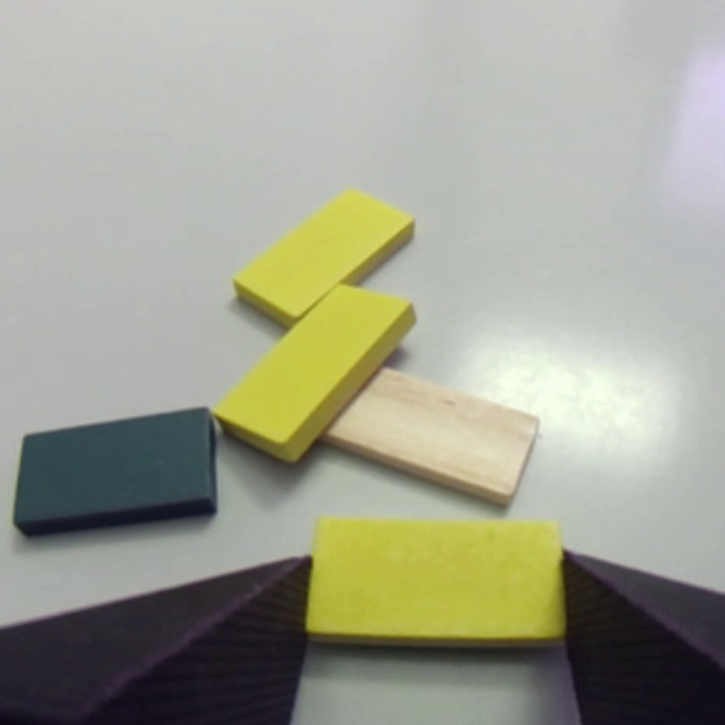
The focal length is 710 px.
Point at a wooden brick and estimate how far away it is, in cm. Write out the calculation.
Position in the image: (435, 434)
Edges: (351, 403), (525, 463)
Size in pixels = √((525 − 351)² + (463 − 403)²) = 184 px
True size ≈ 3.5 cm
Depth = focal length × true size / size in pixels = 710 × 3.5 / 184 = 13.5 cm
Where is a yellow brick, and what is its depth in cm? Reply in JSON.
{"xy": [432, 582], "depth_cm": 14.2}
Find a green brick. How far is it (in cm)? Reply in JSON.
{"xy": [116, 471], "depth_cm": 12.5}
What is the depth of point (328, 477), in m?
0.132
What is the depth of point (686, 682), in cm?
7.4
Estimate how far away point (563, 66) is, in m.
0.231
